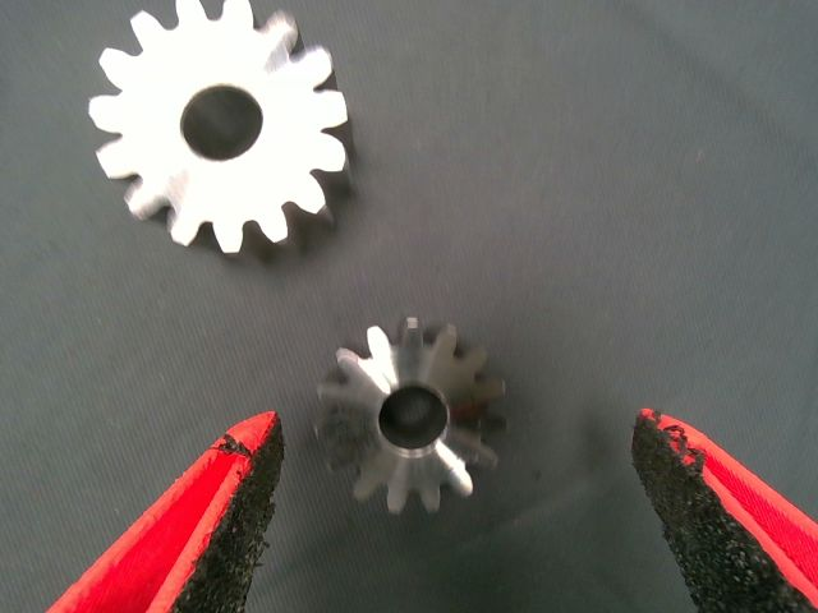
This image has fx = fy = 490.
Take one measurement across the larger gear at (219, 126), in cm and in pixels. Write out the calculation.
True span ≈ 4.5 cm
Edges: (97, 126), (335, 126)
Span in pixels = 335 - 97 = 238 px
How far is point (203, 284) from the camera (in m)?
0.123
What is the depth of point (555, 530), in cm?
13.1
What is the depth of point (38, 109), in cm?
12.0
